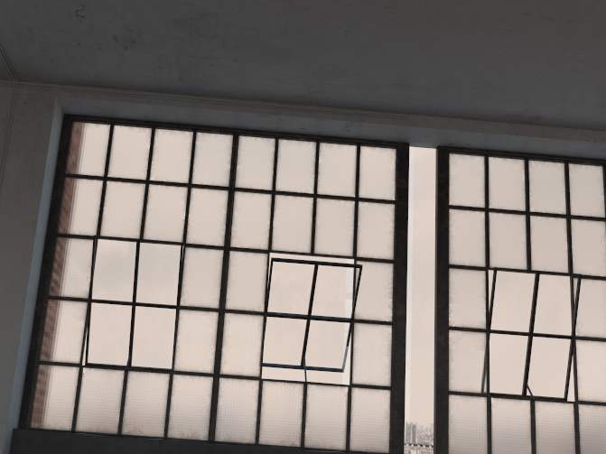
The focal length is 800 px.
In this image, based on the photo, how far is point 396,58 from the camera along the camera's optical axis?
5.01 meters

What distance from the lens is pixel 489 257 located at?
5.87m

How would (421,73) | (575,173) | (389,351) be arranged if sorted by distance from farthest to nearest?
(575,173), (389,351), (421,73)

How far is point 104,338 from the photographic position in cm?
551

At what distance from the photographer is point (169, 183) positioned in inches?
227

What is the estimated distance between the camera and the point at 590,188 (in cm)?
612

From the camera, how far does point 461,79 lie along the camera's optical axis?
17.2ft

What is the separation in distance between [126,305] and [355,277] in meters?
1.59

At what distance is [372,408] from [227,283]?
132 centimetres

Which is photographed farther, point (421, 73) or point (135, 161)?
point (135, 161)

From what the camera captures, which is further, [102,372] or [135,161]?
[135,161]

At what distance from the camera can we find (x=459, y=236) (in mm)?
5907

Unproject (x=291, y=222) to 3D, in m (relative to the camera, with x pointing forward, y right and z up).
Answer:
(5.80, -0.09, 0.03)

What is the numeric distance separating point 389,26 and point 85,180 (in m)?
2.47

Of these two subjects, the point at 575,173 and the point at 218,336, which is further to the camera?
the point at 575,173

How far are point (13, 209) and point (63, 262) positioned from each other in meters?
0.52

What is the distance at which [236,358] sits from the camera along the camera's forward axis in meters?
5.48

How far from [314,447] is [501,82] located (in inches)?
106

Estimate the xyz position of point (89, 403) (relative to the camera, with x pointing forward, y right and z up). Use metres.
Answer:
(5.29, -1.43, -1.19)

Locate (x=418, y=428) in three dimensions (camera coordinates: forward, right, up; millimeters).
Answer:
(25208, 3607, -6305)

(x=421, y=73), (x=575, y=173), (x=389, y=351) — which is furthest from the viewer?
(x=575, y=173)

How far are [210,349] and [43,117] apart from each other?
198 centimetres

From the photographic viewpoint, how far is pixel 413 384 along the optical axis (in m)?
25.7
